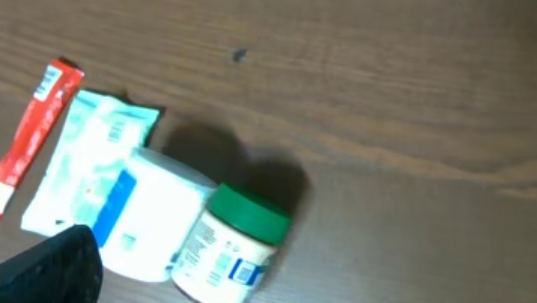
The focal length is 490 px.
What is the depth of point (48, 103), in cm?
47.5
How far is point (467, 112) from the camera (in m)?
0.44
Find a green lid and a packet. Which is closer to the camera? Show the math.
Green lid: pixel (245, 211), depth ~ 37.6 cm
Packet: pixel (109, 124), depth ~ 44.3 cm
Depths: 37.6 < 44.3
Answer: green lid
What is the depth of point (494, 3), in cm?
46.1
